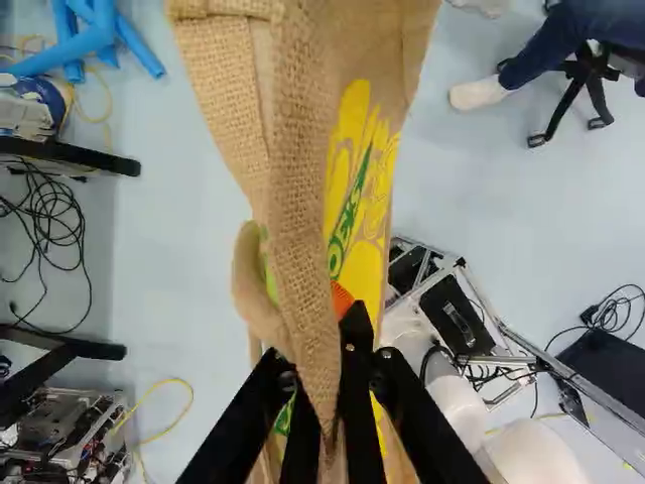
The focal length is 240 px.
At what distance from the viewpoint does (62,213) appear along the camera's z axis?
1018 millimetres

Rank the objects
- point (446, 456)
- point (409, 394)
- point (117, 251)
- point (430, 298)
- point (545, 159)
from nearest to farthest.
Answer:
1. point (446, 456)
2. point (409, 394)
3. point (430, 298)
4. point (117, 251)
5. point (545, 159)

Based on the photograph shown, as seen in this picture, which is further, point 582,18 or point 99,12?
point 99,12

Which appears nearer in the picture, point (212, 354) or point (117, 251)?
point (117, 251)

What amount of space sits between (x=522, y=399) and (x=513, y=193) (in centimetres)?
131.8

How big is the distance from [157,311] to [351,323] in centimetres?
134.7

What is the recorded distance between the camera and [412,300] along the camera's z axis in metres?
0.68

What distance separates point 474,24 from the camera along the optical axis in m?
1.06

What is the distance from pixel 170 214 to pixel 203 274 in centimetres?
30.6

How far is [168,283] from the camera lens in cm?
113.7

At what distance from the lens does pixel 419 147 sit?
1.15 metres

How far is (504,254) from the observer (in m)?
1.31

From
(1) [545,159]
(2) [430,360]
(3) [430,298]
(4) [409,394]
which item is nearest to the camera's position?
(4) [409,394]

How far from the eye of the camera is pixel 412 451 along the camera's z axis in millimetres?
98

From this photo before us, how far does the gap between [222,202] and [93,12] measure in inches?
29.90

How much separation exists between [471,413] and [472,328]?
1.219 feet

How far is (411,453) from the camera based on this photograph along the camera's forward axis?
0.10m

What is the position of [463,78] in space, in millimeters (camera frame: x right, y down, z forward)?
(608, -802, 1101)

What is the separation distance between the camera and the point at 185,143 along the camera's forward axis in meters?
1.02

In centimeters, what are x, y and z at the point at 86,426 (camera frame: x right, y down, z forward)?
(-107.2, 76.3, 100.3)

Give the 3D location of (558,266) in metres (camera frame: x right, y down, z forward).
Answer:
(1.311, 0.089, 1.369)

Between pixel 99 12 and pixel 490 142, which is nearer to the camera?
pixel 99 12

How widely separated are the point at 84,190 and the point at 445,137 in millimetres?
1642
